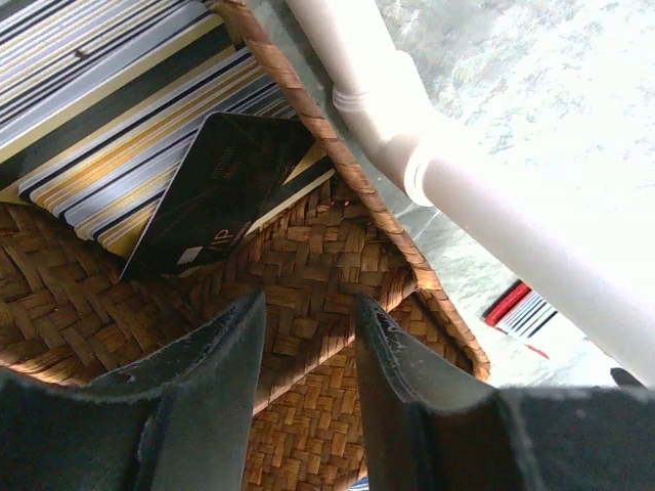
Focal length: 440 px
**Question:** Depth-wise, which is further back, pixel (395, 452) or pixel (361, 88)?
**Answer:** Pixel (361, 88), by depth.

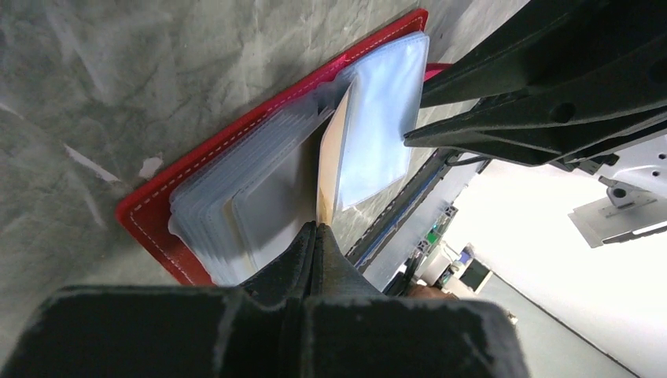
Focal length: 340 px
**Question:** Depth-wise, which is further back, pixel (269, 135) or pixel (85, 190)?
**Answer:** Pixel (269, 135), by depth.

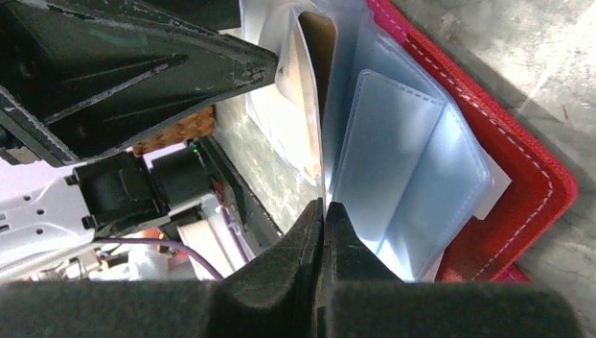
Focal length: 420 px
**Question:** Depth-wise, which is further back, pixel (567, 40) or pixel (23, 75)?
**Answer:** Pixel (23, 75), by depth.

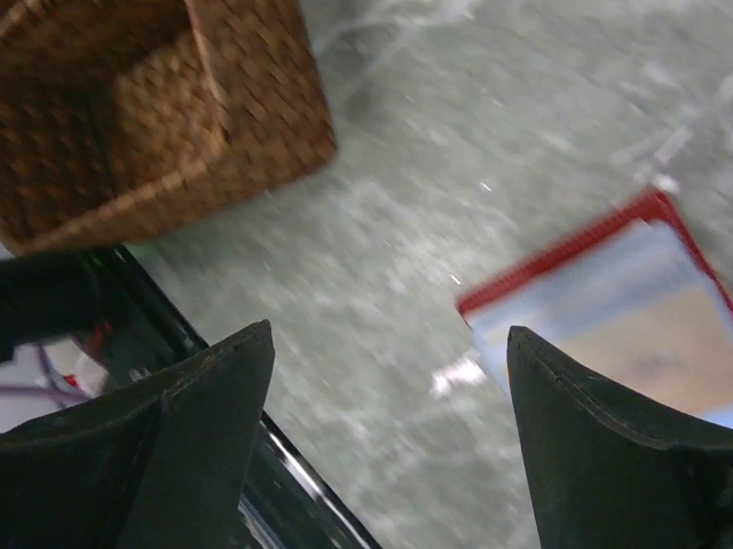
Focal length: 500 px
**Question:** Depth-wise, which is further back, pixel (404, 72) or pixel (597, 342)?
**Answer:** Pixel (404, 72), by depth.

